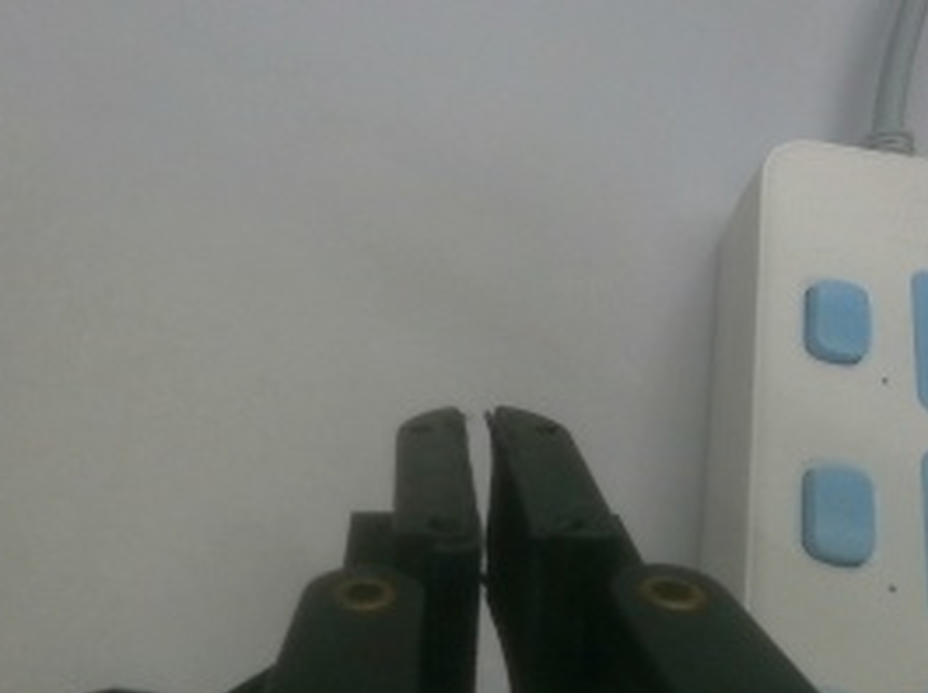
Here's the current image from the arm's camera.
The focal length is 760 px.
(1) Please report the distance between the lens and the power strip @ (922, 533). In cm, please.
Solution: 13.7 cm
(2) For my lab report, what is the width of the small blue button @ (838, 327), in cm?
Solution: 1.3 cm
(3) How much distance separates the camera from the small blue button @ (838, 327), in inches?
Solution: 6.0 in
